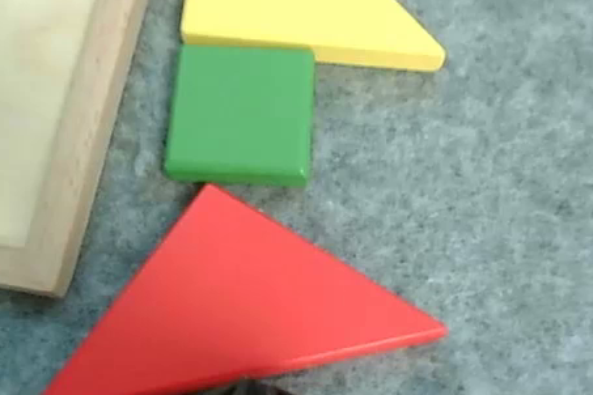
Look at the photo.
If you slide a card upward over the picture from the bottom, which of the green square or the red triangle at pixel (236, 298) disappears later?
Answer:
The green square
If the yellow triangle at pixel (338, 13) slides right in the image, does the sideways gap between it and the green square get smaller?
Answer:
No
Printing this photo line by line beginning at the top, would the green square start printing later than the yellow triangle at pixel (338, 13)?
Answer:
Yes
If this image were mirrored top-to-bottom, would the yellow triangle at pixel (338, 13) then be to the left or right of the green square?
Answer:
Right
